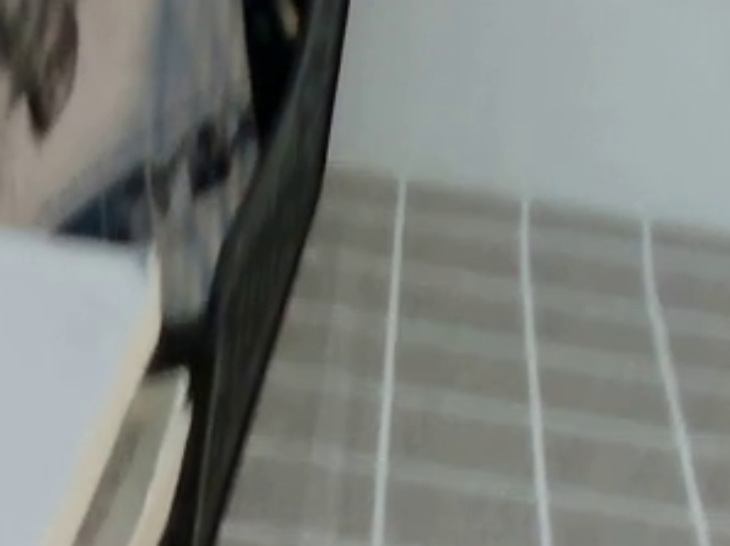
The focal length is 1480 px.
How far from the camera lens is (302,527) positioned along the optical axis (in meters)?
0.415

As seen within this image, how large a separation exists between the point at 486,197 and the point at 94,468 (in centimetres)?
37.4

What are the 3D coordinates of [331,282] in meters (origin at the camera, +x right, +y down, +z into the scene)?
(-0.012, 0.004, 0.534)

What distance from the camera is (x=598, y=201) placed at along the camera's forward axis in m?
0.616

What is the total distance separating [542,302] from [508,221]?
59mm

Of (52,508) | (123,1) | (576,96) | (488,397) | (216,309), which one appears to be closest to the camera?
(52,508)

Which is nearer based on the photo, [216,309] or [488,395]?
[216,309]

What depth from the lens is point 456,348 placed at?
0.510 meters

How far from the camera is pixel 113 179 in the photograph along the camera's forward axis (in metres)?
0.436

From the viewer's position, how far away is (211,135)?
0.494 meters

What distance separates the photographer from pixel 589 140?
1.982 feet

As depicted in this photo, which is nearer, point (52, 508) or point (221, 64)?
point (52, 508)

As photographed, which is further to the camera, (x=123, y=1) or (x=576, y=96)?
(x=576, y=96)

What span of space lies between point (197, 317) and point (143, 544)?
0.060 metres

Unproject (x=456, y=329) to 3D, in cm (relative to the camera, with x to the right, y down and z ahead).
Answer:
(3.2, 2.0, 52.1)

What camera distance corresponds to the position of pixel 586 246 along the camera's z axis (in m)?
0.592

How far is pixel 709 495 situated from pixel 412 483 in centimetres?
9.7

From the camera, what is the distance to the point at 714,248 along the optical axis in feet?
1.999

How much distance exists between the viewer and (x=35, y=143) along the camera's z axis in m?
0.385

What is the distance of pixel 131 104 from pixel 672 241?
10.24 inches

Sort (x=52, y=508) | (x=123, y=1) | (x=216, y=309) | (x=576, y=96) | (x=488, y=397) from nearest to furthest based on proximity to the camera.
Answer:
(x=52, y=508) → (x=216, y=309) → (x=123, y=1) → (x=488, y=397) → (x=576, y=96)

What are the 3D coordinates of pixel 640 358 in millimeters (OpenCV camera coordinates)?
(98, 30, 526)

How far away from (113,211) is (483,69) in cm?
20.5
